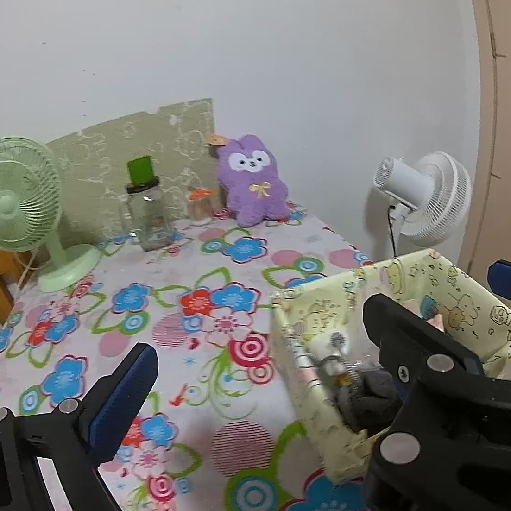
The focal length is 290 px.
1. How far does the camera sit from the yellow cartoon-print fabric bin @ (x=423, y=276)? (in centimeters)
29.2 centimeters
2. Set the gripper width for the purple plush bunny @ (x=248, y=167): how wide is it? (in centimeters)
11.8 centimeters
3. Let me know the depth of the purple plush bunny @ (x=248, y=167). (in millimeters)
584 millimeters
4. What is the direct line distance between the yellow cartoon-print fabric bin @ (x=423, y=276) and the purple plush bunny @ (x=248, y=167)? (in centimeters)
42.9 centimeters
